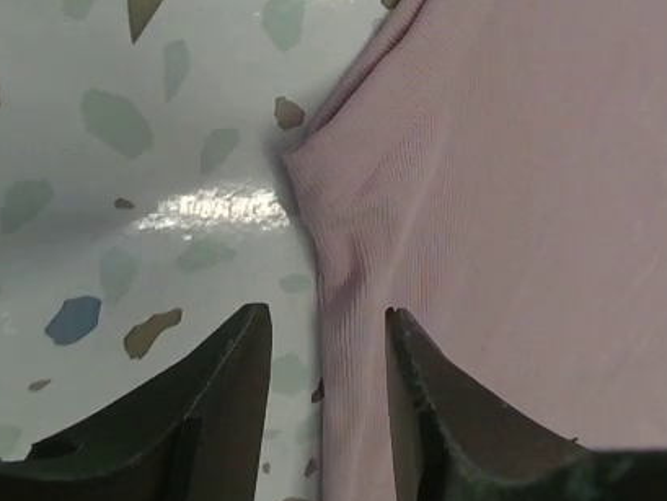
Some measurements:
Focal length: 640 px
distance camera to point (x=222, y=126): 0.174 metres.
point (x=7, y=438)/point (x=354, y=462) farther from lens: Point (x=354, y=462).
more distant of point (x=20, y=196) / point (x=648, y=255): Point (x=648, y=255).
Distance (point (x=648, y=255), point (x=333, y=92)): 0.210 metres.
